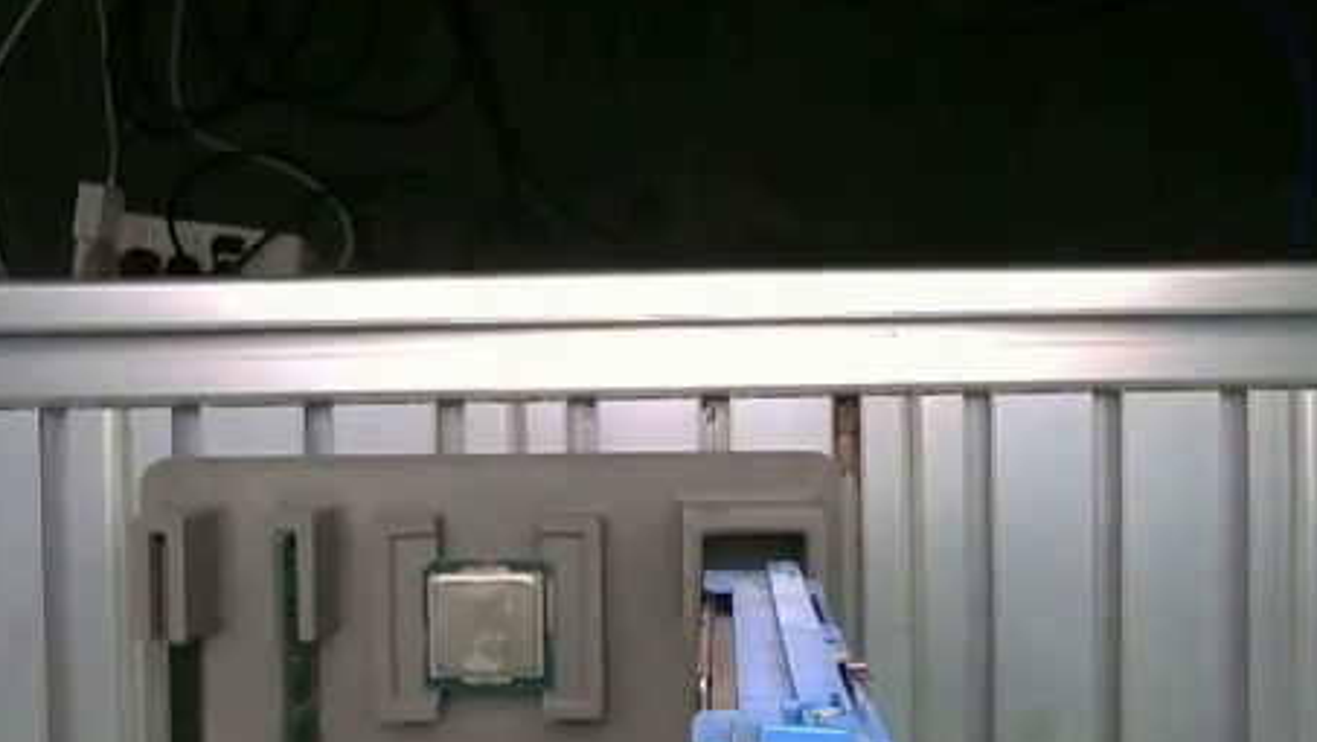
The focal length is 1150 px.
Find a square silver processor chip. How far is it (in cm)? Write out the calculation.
Pixel: (486, 609)
Edges: (486, 563), (486, 685)
Span in pixels = 685 - 563 = 122 px
True span ~ 3.5 cm
Depth = focal length * true span / span in pixels = 1150 * 3.5 / 122 = 33.0 cm
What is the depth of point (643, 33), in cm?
116.7
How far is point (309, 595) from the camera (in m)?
0.315
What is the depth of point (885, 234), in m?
1.180
